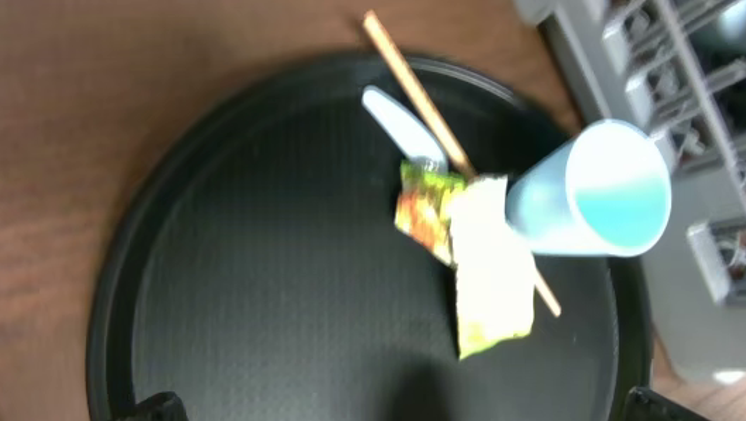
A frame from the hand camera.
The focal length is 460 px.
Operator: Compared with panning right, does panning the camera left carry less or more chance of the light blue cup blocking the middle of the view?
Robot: less
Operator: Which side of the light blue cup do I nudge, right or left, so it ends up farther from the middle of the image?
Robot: left
